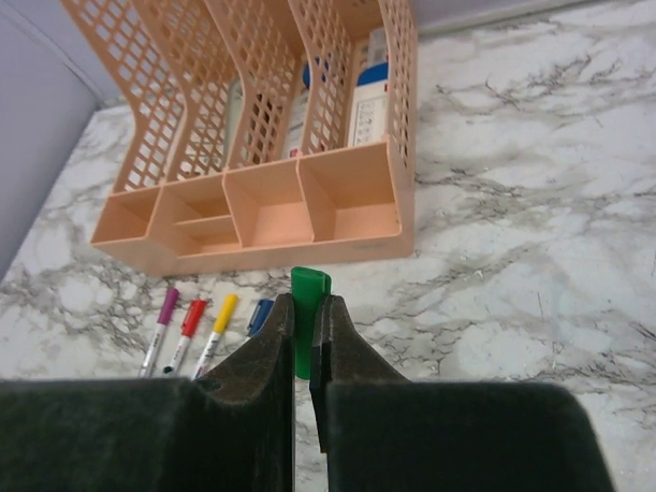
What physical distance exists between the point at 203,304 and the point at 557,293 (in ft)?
1.11

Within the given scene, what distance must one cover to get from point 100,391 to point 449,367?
1.067ft

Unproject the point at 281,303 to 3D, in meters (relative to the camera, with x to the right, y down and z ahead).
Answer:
(-0.014, 0.018, 0.132)

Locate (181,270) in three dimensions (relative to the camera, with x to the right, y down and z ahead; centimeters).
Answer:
(-16.5, 2.7, 47.9)

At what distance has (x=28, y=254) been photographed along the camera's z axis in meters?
0.65

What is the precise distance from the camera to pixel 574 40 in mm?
424

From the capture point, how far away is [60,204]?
0.68m

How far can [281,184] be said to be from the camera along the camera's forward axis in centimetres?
41.0

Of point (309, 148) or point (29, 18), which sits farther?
point (29, 18)

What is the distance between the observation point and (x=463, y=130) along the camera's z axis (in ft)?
1.40

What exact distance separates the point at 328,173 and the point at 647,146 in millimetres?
267

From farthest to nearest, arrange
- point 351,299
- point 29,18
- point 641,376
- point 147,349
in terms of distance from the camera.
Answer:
point 29,18 > point 147,349 > point 351,299 > point 641,376

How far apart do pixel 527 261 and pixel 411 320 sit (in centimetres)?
10.6

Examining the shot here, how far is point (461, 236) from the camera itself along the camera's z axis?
37.4cm

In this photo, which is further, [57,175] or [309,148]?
[57,175]

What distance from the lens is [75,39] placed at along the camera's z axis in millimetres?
700

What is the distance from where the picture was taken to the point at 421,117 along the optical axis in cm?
45.8

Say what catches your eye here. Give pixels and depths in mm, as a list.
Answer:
- cap (306, 314): 132 mm
- organiser (350, 219): 428 mm
